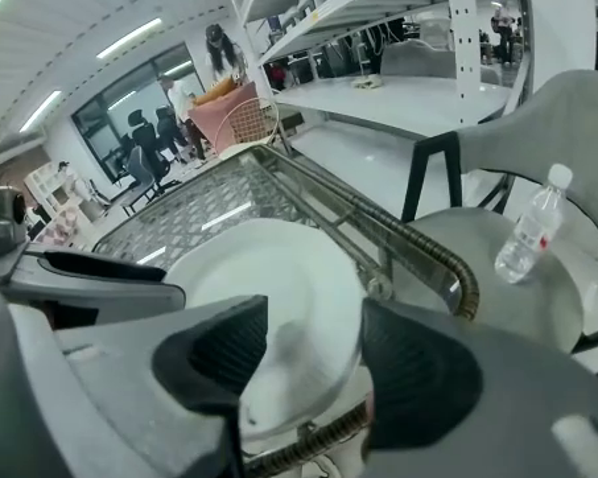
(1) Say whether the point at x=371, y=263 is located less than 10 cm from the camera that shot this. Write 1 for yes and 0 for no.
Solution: 0
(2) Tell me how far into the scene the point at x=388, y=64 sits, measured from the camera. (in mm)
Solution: 905
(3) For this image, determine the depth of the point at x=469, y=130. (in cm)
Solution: 28.9
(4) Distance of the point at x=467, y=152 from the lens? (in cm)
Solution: 31.7
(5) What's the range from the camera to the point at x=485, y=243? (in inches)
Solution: 12.9
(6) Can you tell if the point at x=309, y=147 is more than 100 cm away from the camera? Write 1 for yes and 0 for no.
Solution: 1
